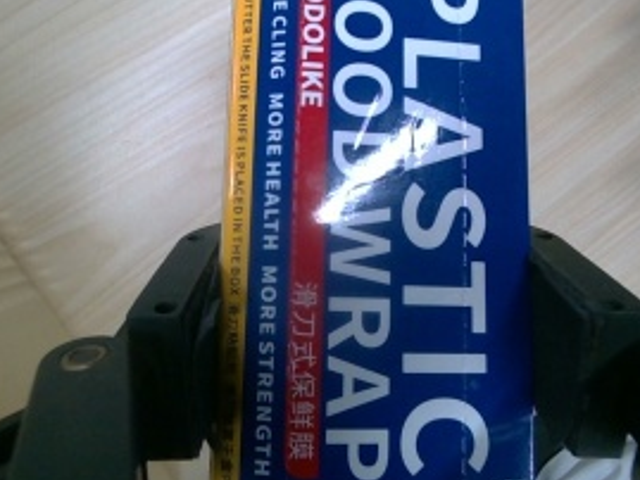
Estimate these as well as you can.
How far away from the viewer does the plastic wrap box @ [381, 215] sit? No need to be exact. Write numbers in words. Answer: Nine centimetres
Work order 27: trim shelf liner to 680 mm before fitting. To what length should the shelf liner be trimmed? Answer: 680 mm
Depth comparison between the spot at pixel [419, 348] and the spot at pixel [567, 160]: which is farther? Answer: The spot at pixel [567, 160]
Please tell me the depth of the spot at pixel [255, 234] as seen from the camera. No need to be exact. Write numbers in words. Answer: Nine centimetres
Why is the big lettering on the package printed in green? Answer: It isn't green; it's white.
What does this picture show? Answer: A mostly blue box of plastic food wrap with white lettering and red and yellow stripes sits between two dark gripper fingers, above a pale wood-grain surface.
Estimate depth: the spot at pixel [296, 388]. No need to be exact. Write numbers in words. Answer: Nine centimetres
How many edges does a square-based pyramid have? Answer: Eight edges
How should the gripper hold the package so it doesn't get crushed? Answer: Grip it gently by its two long sides, using only enough force to keep it from slipping.
